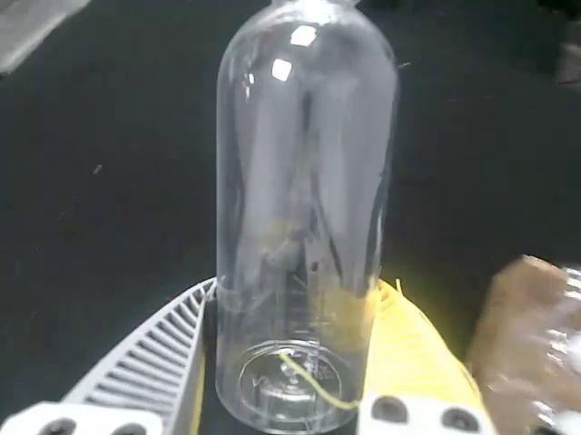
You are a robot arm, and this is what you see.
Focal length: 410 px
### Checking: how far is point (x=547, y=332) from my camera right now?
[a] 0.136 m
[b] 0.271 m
[b]

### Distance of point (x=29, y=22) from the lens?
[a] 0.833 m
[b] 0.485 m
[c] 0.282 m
[b]

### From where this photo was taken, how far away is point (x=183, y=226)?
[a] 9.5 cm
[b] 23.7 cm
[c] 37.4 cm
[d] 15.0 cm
[c]

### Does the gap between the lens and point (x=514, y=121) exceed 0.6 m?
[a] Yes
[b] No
[b]

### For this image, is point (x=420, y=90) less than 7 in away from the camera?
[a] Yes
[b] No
[b]

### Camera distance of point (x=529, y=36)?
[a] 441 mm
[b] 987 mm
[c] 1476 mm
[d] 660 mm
[a]

